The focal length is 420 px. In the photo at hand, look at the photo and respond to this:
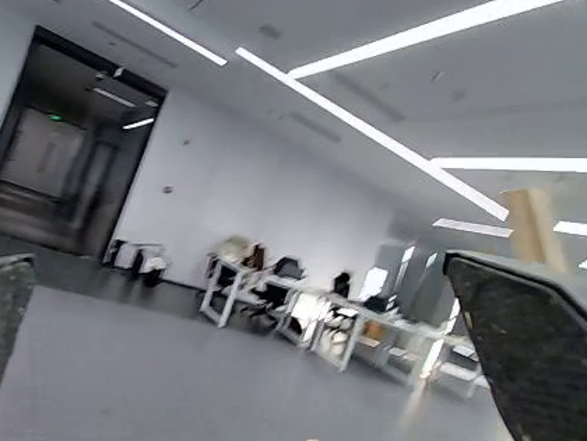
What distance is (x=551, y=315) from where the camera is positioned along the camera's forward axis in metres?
0.073

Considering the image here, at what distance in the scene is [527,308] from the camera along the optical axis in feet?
0.254

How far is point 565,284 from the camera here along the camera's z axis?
7.4 cm

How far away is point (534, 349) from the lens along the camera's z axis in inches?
2.98

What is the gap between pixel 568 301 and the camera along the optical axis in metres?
0.071
